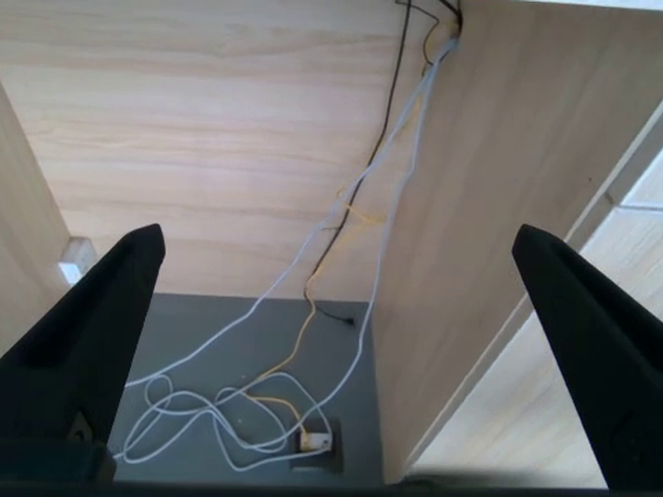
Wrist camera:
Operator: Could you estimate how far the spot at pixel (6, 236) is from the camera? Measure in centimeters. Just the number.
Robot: 81.8
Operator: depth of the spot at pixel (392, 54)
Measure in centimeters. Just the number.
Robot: 76.0
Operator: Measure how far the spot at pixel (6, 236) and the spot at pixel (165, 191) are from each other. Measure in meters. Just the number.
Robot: 0.296
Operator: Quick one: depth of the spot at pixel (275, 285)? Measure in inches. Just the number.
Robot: 46.7
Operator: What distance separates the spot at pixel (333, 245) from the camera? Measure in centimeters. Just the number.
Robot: 107.7
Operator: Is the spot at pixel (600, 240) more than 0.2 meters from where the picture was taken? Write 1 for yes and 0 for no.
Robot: 1
